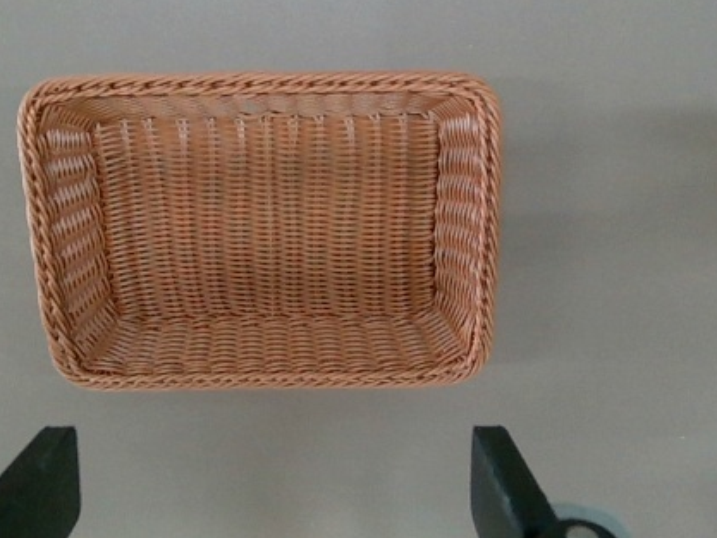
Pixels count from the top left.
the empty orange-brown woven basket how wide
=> about 23.9 centimeters
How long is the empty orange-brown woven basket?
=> about 34.3 centimeters
